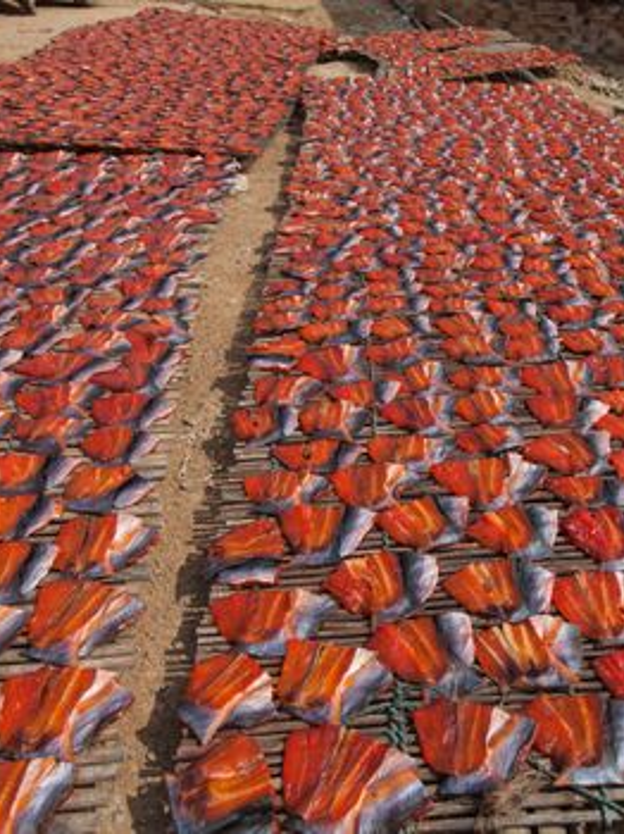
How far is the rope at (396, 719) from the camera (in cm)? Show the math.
Opposite edges: (396, 680), (399, 748)
Actual span: about 21.3 cm
Apparent span = sqrt((399 - 396)^2 + (748 - 680)^2) = 68 px
Focal length: about 770 px
Depth = focal length * actual span / apparent span = 770 * 21.3 / 68 = 241.2 cm
